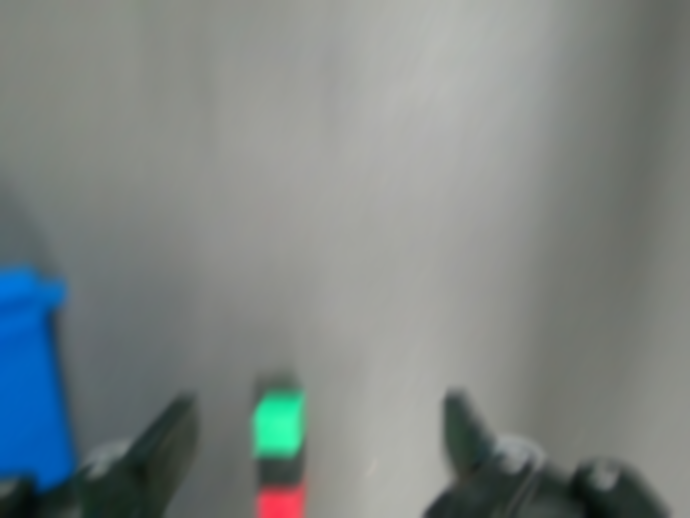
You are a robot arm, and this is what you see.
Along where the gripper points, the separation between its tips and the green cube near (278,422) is 0.163 m.
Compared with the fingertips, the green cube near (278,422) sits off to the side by 0.046 m to the left.
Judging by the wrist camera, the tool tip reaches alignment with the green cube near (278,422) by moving down.
